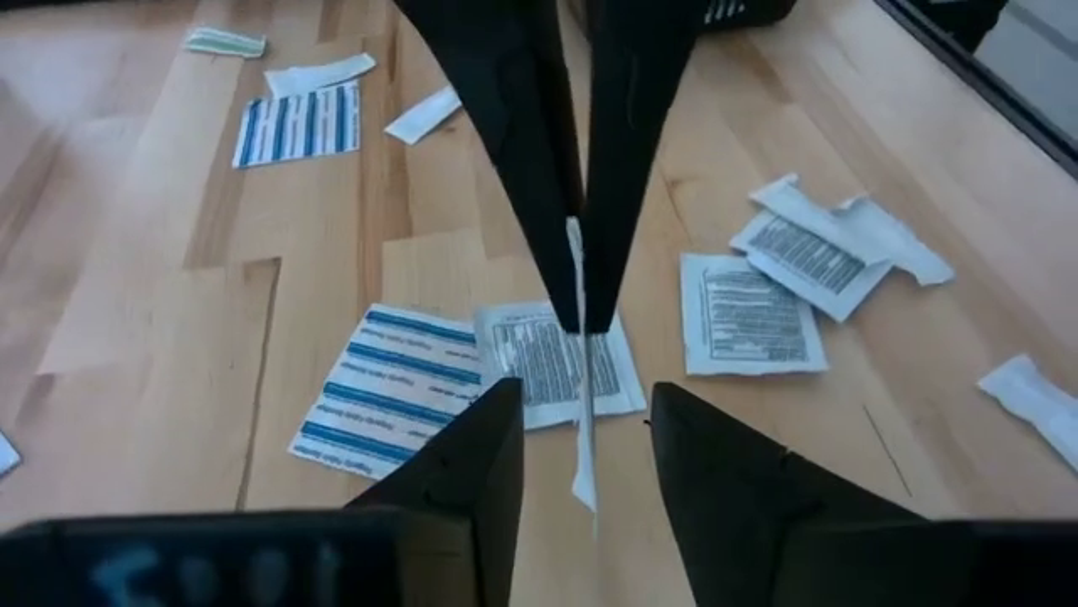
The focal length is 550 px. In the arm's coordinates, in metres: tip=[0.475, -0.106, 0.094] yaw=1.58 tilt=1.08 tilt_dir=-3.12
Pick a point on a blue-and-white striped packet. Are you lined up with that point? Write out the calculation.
Blue-and-white striped packet: pixel (297, 127)
Spot straight below the gripper: (583, 533)
Offset right in the image ≈ -0.142 m
Offset up in the image ≈ 0.203 m
Image right, in the arm's axes = (cos(yaw), sin(yaw)) = (cos(1.58), sin(1.58)) = (-0.009, 1.000)
Image up, in the arm's axes = (-sin(yaw), cos(yaw)) = (-1.000, -0.009)
Move = offset right × image right + offset up × image up = -0.142 × (-0.009, 1.000) + 0.203 × (-1.000, -0.009) = (-0.202, -0.144) m
New position = tip + move = (0.475, -0.106) + (-0.202, -0.144) = (0.273, -0.250) m
Length of the move = √((-0.202)² + (-0.144)²) = 0.248 m
Lined up (within 0.02 m)? 0.248 ≥ 0.02, so no
